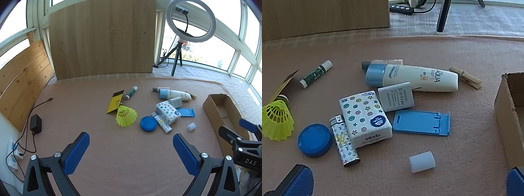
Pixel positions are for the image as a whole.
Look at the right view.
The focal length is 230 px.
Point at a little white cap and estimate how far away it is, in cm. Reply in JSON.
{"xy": [422, 161], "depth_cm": 27.1}
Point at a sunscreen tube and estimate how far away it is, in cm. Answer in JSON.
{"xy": [419, 78], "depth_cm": 34.8}
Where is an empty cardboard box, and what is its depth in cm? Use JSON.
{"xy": [510, 110], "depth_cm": 25.5}
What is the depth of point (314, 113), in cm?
34.3
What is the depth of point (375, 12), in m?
0.486
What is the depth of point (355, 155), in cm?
28.0
